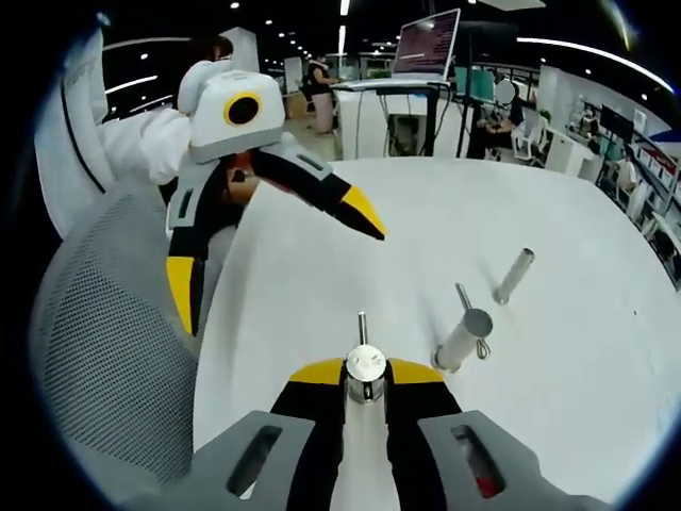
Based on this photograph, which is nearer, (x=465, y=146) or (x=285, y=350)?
(x=285, y=350)

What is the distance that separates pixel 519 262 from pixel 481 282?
0.059 metres

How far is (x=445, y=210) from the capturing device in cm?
30.1

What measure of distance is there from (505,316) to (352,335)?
14.6cm

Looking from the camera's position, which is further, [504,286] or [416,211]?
[416,211]

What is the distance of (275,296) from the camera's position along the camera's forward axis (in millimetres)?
209

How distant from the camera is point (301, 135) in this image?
3.160m

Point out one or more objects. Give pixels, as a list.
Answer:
- grey mesh chair (108, 352)

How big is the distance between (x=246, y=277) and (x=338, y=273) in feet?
0.338

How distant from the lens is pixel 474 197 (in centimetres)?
32.7

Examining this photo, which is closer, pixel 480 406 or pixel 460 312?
pixel 480 406

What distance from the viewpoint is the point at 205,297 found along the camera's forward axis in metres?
0.213

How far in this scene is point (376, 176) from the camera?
0.383 metres

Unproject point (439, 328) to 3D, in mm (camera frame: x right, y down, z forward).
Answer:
(73, 57, 178)

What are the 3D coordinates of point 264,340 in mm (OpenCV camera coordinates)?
(-77, 68, 176)

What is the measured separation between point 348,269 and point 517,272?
6.40 inches

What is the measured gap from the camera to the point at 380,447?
4.50 inches

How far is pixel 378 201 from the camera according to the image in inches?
12.56
